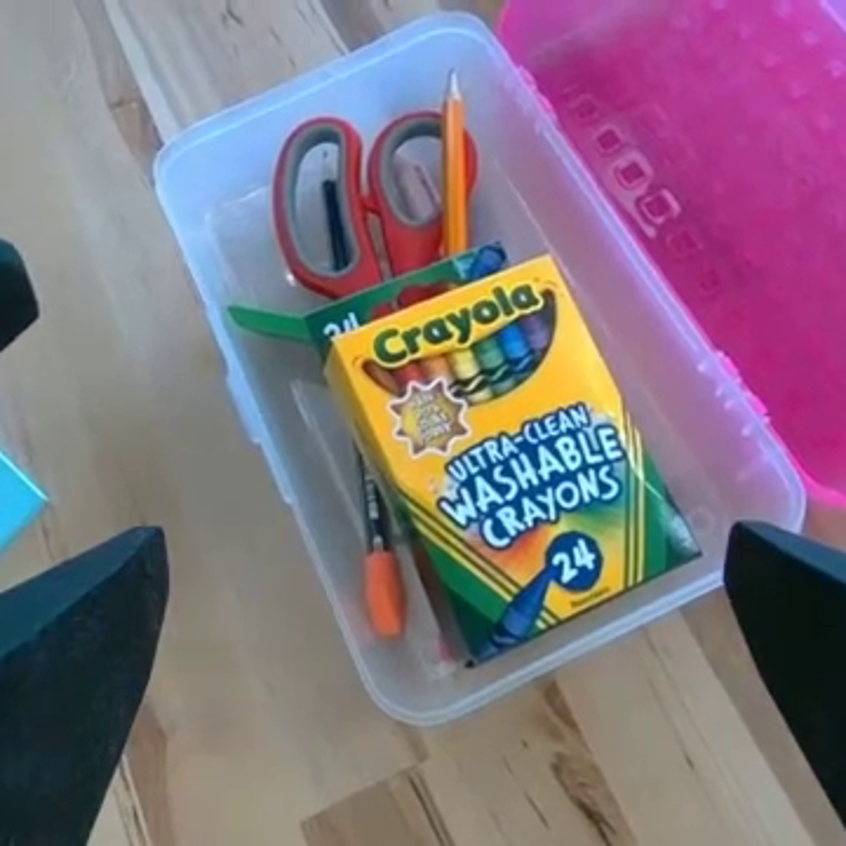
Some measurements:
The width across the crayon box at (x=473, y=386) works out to 7cm.
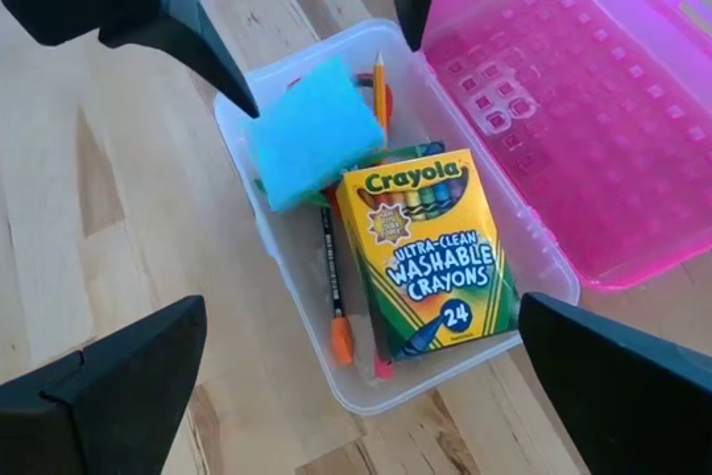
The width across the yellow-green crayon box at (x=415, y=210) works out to 7cm.
